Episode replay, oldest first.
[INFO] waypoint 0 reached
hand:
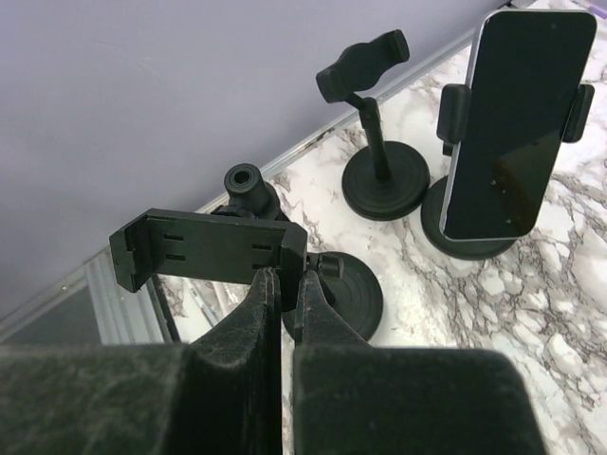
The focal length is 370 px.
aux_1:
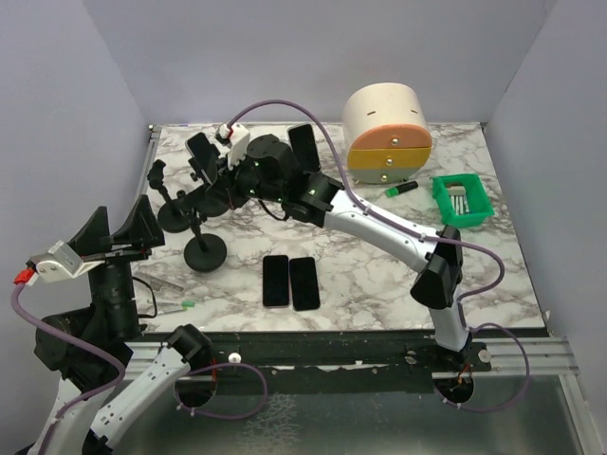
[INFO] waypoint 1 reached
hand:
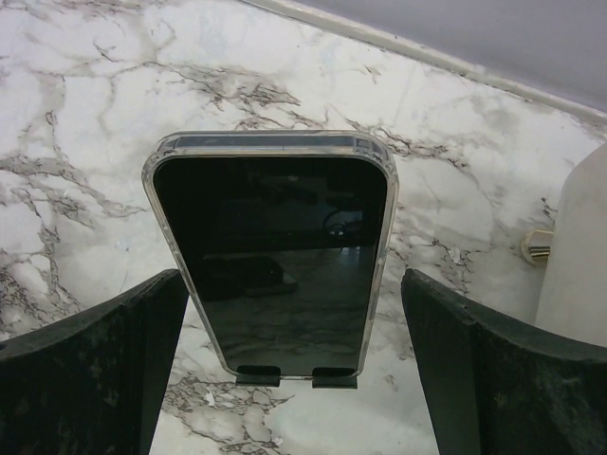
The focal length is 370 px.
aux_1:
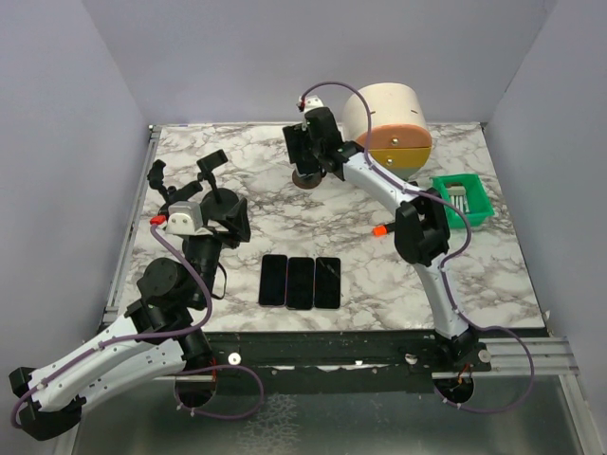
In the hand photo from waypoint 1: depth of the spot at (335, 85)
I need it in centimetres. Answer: 30.6 cm
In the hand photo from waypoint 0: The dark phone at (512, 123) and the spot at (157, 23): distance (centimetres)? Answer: 34.6 cm
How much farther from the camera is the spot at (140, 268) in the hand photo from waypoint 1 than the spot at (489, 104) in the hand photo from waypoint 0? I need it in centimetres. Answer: 5.2 cm
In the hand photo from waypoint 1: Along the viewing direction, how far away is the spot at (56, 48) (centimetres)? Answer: 31.4 cm
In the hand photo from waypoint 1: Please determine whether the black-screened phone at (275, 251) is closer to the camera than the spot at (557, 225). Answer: yep
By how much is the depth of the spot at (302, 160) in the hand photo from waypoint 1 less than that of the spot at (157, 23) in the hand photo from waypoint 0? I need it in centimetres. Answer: 27.1 cm
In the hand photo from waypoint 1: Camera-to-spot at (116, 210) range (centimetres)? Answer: 28.6 cm
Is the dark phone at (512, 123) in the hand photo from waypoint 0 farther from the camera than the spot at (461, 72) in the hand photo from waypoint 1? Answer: nope
